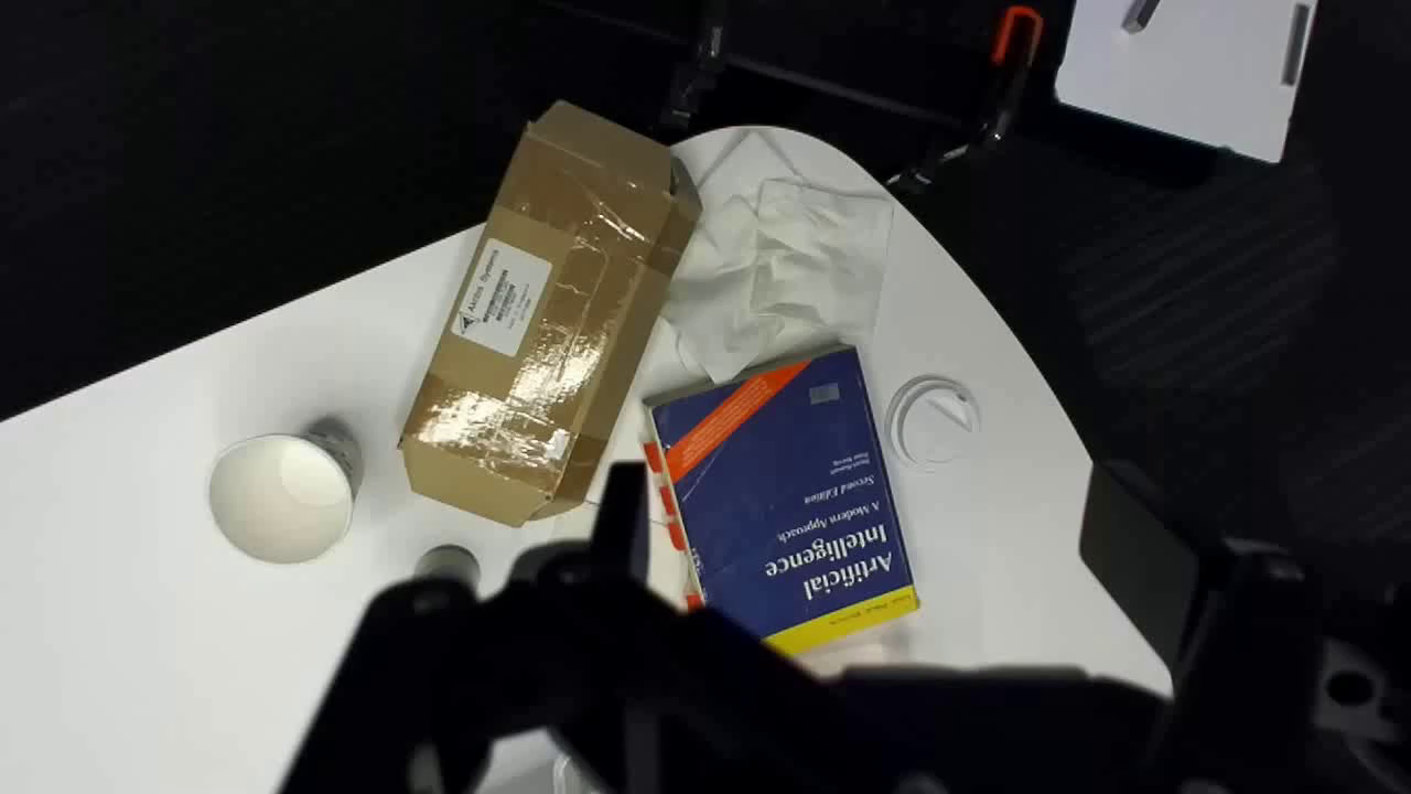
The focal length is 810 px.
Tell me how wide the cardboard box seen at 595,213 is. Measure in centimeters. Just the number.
14.5
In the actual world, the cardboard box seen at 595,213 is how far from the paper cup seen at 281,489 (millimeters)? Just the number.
320
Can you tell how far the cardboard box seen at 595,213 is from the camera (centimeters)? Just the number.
61.2
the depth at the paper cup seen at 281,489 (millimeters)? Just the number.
619
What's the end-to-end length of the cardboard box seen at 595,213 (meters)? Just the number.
0.319
